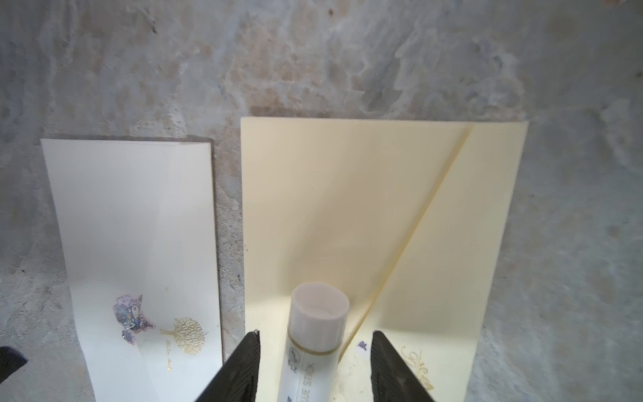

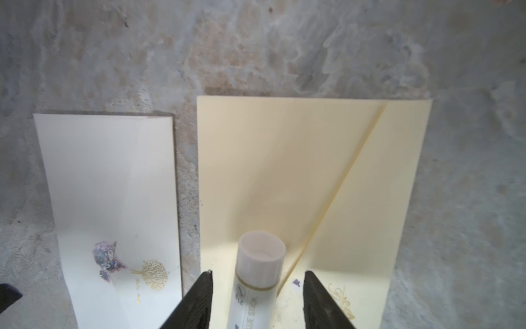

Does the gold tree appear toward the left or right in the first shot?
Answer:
left
